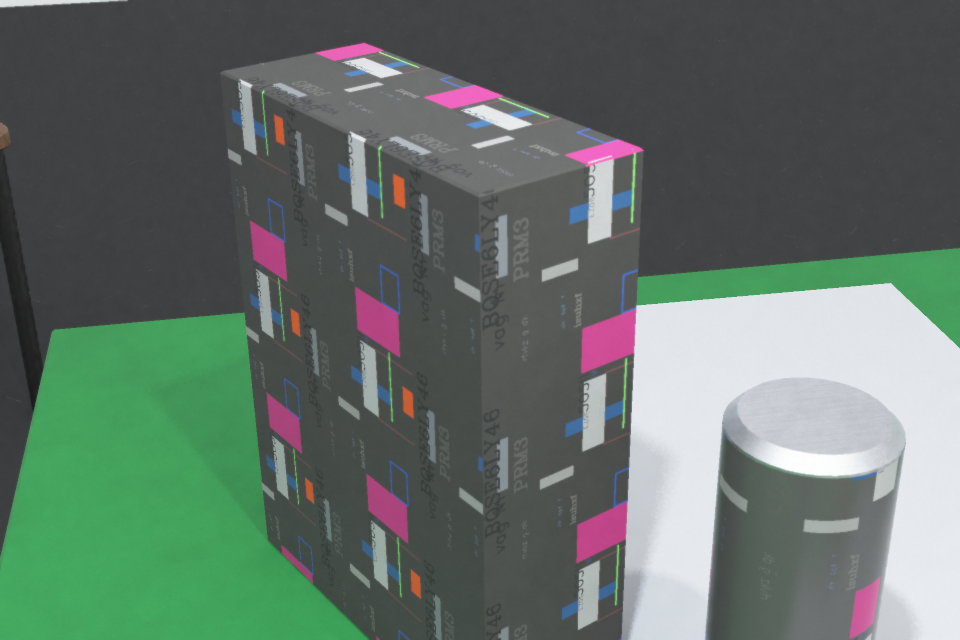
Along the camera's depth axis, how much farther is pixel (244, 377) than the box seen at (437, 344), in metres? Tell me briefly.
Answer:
Around 0.291m deeper.
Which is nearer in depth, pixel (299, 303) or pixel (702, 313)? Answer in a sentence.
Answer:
The nearer one is pixel (299, 303).
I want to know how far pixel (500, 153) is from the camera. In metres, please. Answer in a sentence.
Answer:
The depth is 0.392m.
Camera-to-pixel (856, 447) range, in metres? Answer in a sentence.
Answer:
The camera is 0.377m from pixel (856, 447).
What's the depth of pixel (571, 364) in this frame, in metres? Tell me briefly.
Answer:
Close to 0.410m.
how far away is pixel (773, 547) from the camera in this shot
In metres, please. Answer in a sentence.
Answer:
It's 0.387m away.
